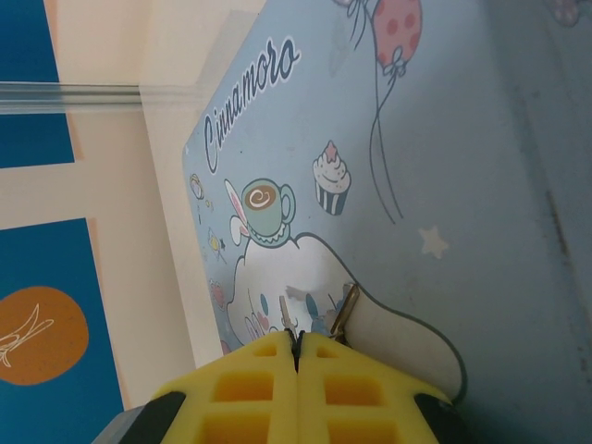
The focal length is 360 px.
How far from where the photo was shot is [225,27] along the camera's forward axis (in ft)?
0.994

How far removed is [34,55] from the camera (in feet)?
1.889

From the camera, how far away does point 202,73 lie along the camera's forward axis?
1.222ft

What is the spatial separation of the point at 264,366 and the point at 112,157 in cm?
75.4

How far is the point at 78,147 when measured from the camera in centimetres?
69.3

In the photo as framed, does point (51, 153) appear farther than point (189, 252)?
Yes

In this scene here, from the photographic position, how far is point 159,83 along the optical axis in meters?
0.548

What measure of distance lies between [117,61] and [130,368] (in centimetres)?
56.2

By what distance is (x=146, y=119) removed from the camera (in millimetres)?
690

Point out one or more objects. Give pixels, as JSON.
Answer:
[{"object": "tin lid", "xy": [444, 166]}, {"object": "key", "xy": [287, 315]}]

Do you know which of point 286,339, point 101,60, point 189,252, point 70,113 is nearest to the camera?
point 286,339

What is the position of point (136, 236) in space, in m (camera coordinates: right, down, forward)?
(-0.313, 0.028, 0.718)

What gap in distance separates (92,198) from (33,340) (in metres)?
0.267

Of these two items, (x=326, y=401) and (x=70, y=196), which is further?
(x=70, y=196)

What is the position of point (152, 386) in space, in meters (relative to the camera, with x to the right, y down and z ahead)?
(-0.272, 0.314, 0.690)

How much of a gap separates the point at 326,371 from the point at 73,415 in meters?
0.743

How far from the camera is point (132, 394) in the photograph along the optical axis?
0.673 meters

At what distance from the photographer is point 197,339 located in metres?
0.612
